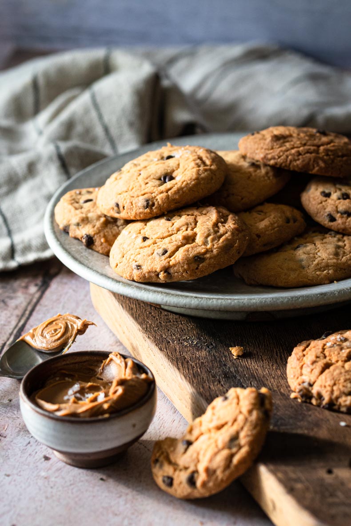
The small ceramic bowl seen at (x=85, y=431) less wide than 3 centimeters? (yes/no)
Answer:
no
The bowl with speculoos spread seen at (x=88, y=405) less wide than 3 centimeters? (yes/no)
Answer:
no
